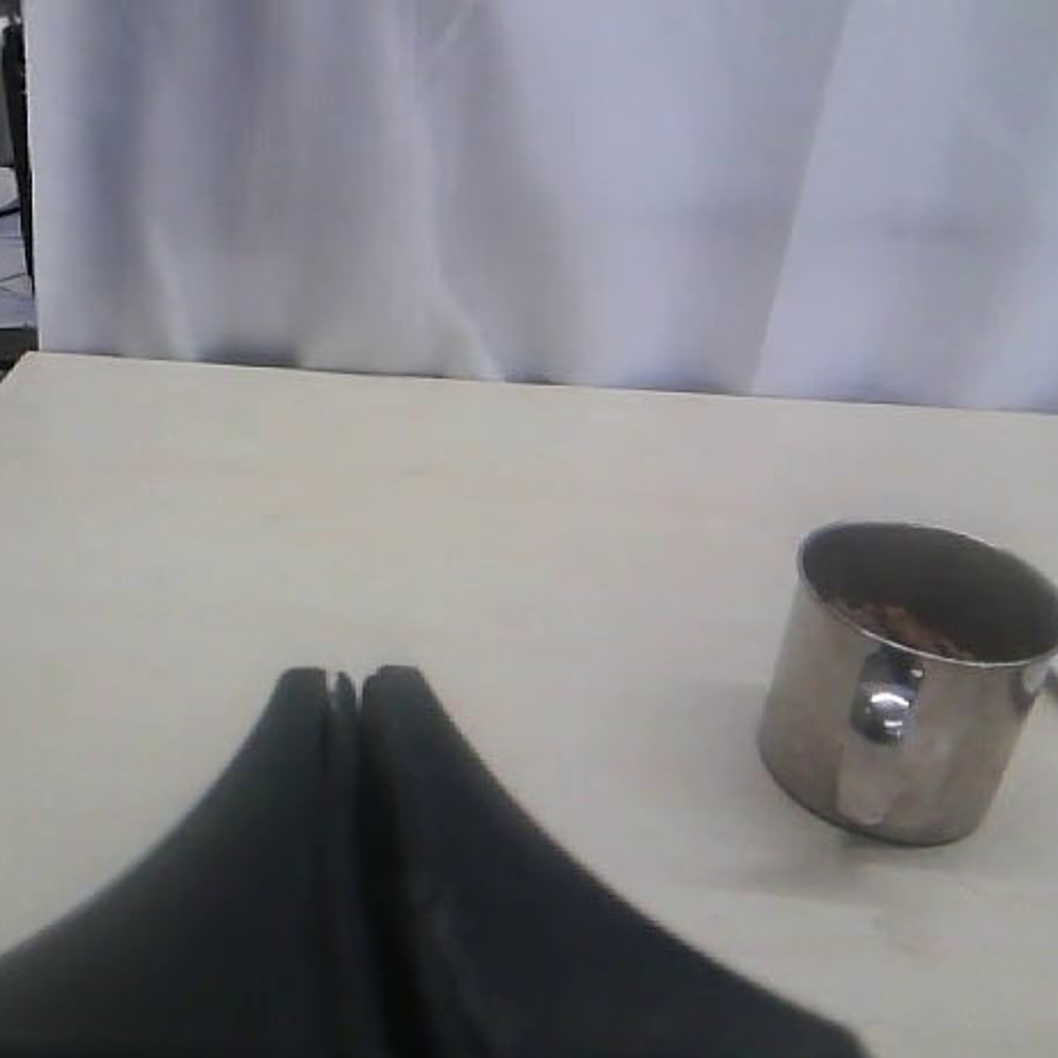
Operator: What is the depth value of the mug at column 877, row 694? Give it in inches. Just the number.
Robot: 13.1
Operator: Okay, and how long is the mug at column 877, row 694? Give it in inches. Just the number.
Robot: 4.3
